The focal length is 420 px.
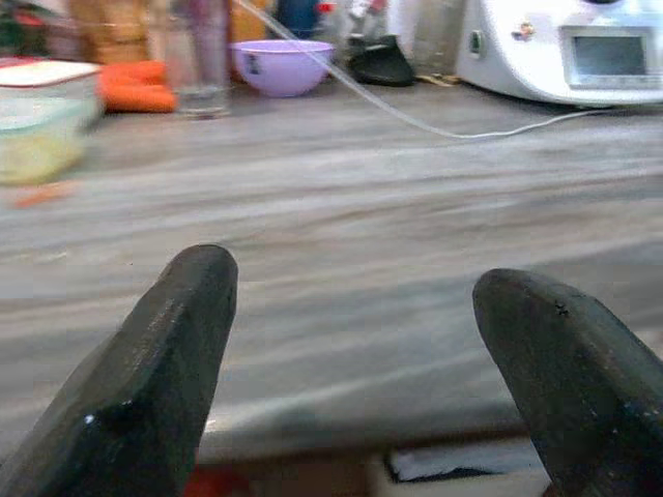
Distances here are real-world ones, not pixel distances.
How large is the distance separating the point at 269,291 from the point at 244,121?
1.052 feet

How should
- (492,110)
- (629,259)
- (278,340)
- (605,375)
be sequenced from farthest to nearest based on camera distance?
(492,110), (629,259), (278,340), (605,375)

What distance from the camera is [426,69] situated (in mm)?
709

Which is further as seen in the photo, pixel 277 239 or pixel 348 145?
pixel 348 145

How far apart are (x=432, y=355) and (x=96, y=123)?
0.46 m

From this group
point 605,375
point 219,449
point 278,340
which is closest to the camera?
point 605,375

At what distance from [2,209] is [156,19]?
0.25m

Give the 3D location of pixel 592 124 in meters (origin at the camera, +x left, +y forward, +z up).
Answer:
(-0.296, 0.485, 0.141)

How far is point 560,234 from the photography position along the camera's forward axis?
0.26 metres

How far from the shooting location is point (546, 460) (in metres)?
0.08

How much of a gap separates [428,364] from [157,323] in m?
0.13

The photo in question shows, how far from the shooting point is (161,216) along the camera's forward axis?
0.909 feet

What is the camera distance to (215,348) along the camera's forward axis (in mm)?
87

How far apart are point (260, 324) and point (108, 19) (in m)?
0.60

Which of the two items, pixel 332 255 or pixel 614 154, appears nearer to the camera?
pixel 332 255

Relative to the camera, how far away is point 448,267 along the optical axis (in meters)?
0.23

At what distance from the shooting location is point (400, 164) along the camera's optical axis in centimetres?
36.4

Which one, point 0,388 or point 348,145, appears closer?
point 0,388

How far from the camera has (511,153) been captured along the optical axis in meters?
0.39

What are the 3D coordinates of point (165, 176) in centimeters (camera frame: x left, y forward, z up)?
(13.6, 33.5, 5.6)

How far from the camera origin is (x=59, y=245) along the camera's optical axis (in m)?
0.24

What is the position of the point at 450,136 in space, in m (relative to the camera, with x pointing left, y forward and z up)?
(-0.118, 0.435, 0.114)

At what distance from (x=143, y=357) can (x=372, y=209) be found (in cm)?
23.6
